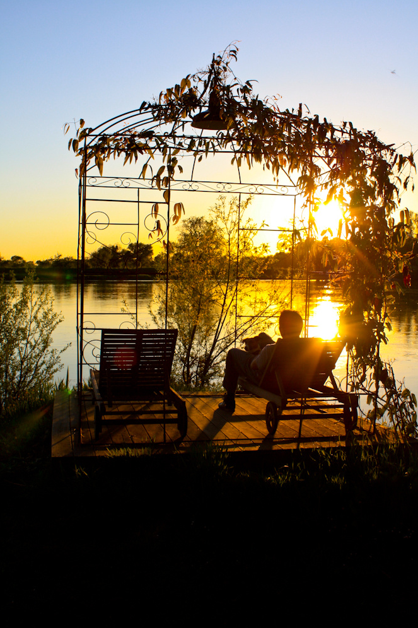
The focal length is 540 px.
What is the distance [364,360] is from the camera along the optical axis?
12.4 feet

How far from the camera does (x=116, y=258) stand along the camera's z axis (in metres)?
5.39

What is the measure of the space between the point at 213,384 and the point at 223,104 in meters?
6.68

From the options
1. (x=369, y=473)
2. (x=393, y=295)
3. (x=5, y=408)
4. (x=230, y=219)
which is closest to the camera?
(x=369, y=473)

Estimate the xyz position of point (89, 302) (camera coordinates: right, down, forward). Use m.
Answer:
(-5.20, -0.51, 23.56)

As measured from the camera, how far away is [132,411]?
15.3 feet

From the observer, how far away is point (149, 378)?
4.72 m

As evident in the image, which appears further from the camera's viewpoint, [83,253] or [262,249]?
[262,249]

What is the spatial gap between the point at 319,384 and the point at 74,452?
2038 mm

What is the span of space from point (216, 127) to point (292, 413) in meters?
2.66

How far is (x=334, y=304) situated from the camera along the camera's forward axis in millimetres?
4645

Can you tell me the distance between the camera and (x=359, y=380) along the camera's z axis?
3913 millimetres

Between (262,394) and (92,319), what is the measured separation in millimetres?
15824

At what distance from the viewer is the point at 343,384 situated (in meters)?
8.99

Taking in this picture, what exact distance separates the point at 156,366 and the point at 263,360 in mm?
946

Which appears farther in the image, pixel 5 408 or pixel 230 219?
pixel 230 219

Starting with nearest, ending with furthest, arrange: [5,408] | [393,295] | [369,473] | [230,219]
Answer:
[369,473]
[393,295]
[5,408]
[230,219]

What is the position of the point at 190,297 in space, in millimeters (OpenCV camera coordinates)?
(-334, -284, 9523)

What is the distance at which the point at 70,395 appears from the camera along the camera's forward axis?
5.82 metres

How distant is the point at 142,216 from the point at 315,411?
2.62 m

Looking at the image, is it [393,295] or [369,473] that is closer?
[369,473]

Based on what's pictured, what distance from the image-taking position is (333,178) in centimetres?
389

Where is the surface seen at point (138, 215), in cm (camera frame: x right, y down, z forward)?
(-73, -102, 556)
